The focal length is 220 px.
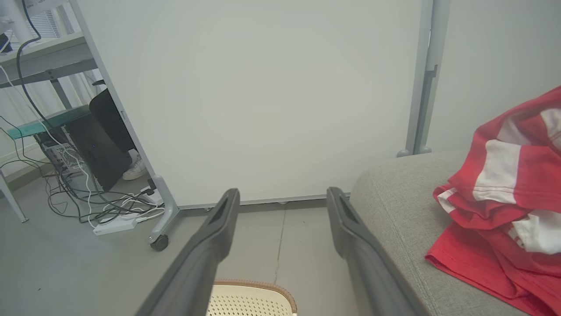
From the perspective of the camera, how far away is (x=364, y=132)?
736 mm

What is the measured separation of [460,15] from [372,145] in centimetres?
42.3

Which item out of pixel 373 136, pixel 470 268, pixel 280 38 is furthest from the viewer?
pixel 373 136

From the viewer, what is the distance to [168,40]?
2.046ft

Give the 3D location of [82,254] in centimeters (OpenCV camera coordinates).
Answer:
(-86.3, 34.0, 89.1)

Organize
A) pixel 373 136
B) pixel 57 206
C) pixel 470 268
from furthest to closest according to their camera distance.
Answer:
1. pixel 57 206
2. pixel 373 136
3. pixel 470 268

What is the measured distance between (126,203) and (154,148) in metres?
0.582

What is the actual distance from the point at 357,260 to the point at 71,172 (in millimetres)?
1748

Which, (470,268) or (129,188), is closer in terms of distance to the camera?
(470,268)

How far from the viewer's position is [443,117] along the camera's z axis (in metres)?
0.696

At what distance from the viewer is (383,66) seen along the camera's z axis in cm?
63.1

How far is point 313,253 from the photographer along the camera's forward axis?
733 mm

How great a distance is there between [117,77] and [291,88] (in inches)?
22.73

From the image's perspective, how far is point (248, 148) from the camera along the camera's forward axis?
791 millimetres

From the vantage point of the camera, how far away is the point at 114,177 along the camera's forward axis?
57.31 inches

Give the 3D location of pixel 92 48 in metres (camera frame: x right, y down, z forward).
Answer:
(-0.597, -0.404, 0.645)

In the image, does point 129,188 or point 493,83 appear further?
point 129,188

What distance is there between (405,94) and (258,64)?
46.5 cm

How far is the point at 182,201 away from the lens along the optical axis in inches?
37.28

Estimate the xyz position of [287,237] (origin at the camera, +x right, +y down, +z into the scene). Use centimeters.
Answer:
(2.2, 23.3, 81.1)

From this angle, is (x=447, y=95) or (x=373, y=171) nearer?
(x=373, y=171)

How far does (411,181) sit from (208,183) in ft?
2.393

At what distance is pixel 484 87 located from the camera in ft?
2.096
